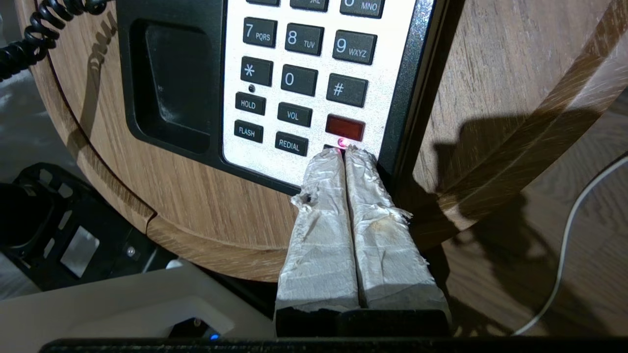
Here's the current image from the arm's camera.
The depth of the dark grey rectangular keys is 119mm.
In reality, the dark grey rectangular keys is 10mm wide.
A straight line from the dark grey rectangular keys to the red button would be 36mm long.
